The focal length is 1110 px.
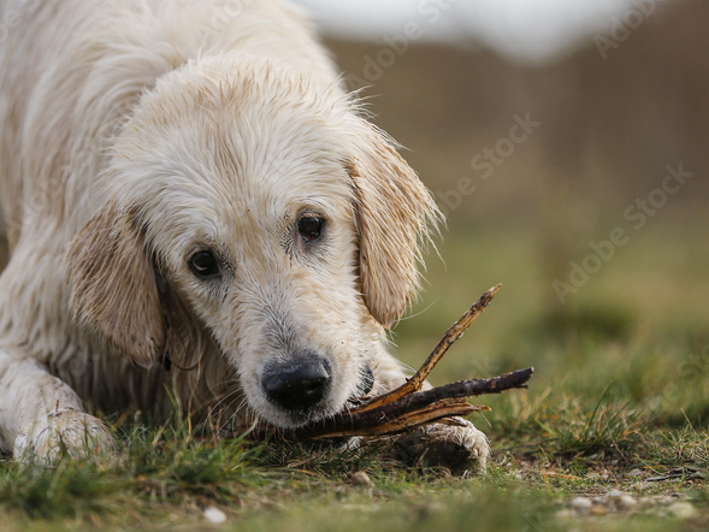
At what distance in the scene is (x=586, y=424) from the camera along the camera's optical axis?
150 inches

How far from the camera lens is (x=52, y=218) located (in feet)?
13.5

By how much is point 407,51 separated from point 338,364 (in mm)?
14459

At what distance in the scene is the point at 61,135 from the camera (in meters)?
4.23

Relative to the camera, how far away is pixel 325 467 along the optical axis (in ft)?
11.1

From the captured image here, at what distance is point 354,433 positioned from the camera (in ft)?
11.3

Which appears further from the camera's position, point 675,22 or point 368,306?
point 675,22

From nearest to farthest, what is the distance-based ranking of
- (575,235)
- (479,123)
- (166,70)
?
(166,70), (575,235), (479,123)

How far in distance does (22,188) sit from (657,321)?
3.92 metres

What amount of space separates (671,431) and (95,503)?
2.05m

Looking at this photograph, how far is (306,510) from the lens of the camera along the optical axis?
9.34ft

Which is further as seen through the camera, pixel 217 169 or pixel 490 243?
pixel 490 243

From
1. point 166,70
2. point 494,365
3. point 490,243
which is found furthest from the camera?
point 490,243

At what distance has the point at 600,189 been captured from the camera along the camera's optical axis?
1139cm

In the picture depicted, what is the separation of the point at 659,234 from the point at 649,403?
690cm

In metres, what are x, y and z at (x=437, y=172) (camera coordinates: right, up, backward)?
(0.95, 1.07, -12.70)

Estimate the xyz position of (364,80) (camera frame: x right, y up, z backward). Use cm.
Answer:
(13, 250, -1483)

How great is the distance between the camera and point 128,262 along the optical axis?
3.57m

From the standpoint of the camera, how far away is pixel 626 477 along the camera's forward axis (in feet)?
11.5

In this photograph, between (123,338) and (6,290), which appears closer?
(123,338)

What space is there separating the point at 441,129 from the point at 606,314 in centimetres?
849

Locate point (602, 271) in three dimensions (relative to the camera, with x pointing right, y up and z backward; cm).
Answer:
(190, -4, -857)

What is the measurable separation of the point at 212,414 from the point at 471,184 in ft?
28.1
